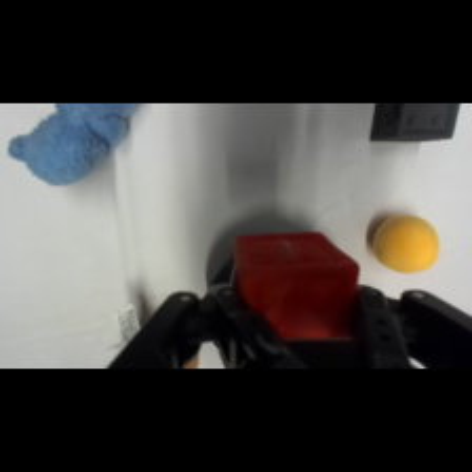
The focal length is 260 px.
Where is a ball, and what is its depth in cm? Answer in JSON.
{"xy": [405, 241], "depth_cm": 28.0}
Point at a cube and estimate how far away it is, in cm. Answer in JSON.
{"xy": [293, 287], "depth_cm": 12.6}
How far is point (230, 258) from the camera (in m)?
0.329
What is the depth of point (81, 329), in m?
0.354
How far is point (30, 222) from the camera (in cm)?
31.8
